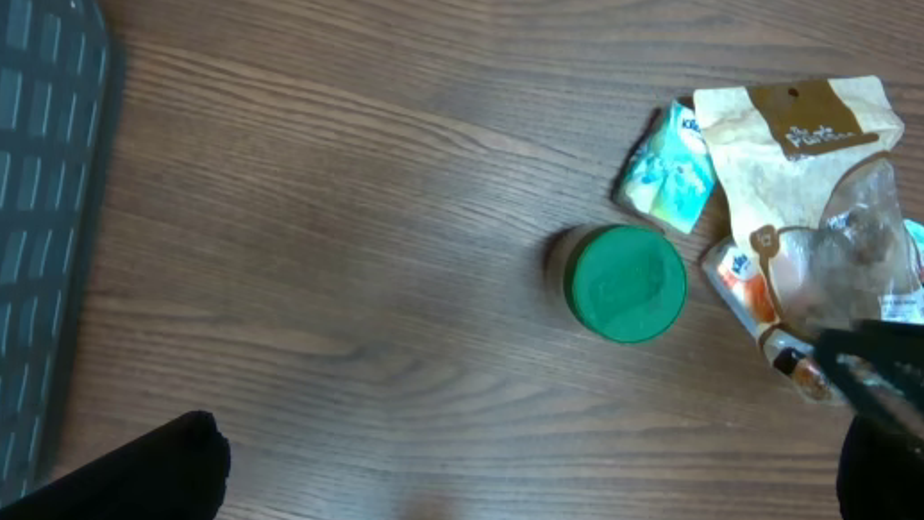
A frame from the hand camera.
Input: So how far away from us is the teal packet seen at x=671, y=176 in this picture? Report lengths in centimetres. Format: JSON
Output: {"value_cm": 37.4}
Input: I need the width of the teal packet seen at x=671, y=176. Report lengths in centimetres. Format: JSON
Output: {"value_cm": 5.4}
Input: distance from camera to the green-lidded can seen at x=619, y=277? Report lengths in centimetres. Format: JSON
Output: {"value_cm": 31.5}
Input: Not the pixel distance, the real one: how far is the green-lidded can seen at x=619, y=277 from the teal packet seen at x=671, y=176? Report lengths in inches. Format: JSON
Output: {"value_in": 3.8}
